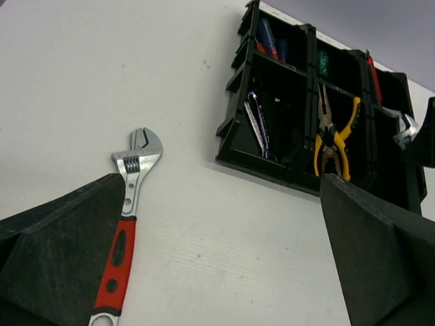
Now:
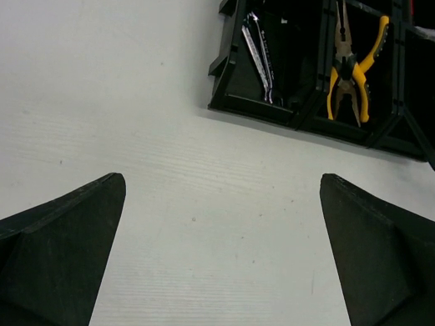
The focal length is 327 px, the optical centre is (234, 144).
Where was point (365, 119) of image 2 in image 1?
[347, 178]
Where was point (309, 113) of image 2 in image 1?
[299, 167]
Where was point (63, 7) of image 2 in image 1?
[106, 77]
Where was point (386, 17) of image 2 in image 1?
[358, 98]
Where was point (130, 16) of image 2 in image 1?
[157, 88]
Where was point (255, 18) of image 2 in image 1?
[254, 96]
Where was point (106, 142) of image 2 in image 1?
[129, 182]
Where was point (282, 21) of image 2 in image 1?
[276, 99]
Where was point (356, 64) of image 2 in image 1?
[337, 133]
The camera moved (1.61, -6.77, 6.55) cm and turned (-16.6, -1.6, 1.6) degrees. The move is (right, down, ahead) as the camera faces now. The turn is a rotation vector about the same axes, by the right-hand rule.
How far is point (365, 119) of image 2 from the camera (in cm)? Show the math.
In image 1: (347, 178)
Lens distortion: small
Without the rotation = (347, 178) rotated by (16.6, 1.6, -1.6) degrees = (359, 79)
Disparity in y = 79 - 119 = -40 px
Pixels from centre = 79 - 144 = -65 px
Depth = (focal length × move down - pixels from centre × move ahead) / disparity = (327 × (-6.77) - (-65) × 6.55) / (-40) = (-2213.79 - (-425.75)) / (-40) = -1788.04 / (-40) = 44.7 cm
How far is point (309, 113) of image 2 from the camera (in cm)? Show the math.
In image 1: (299, 167)
Lens distortion: small
Without the rotation = (299, 167) rotated by (16.6, 1.6, -1.6) degrees = (309, 69)
Disparity in y = 69 - 113 = -44 px
Pixels from centre = 69 - 144 = -75 px
Depth = (focal length × move down - pixels from centre × move ahead) / disparity = (327 × (-6.77) - (-75) × 6.55) / (-44) = (-2213.79 - (-491.25)) / (-44) = -1722.54 / (-44) = 39.1 cm
